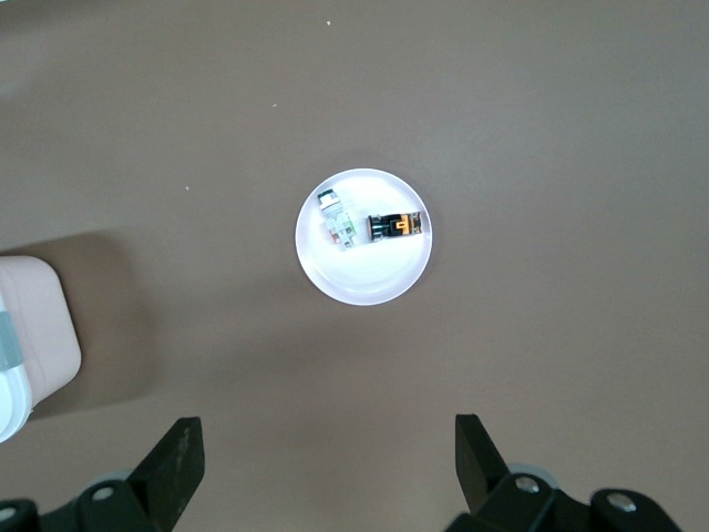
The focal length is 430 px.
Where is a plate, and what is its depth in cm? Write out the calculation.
Position in the image: (372, 272)
Edges: (315, 188), (412, 284)
Apparent size = sqrt((412 - 315)^2 + (284 - 188)^2) = 136 px
Actual size ≈ 18.5 cm
Depth = focal length * actual size / apparent size = 430 * 18.5 / 136 = 58.5 cm
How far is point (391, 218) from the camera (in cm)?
55.7
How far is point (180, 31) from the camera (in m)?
0.57
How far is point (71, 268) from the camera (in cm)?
61.9
